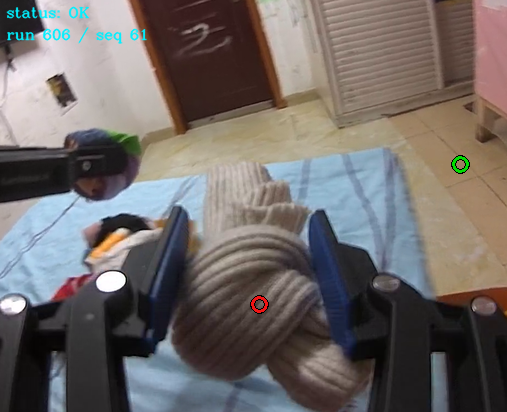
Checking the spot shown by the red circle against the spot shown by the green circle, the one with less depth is the spot shown by the red circle.
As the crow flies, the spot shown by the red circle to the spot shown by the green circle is 166 centimetres.
